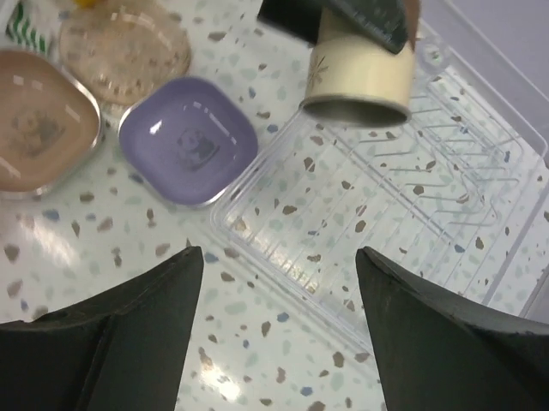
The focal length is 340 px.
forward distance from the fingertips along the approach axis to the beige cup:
10.8 cm
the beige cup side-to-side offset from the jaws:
4.8 cm right
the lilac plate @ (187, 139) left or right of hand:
Left
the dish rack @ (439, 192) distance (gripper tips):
44.4 cm
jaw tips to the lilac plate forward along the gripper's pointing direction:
26.8 cm
